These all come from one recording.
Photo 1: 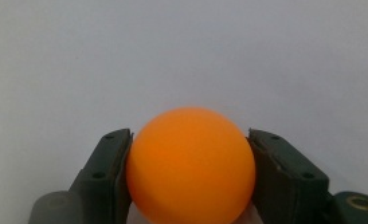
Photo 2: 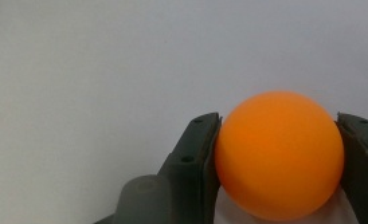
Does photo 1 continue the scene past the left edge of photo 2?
no
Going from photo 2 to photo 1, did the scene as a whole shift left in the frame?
yes
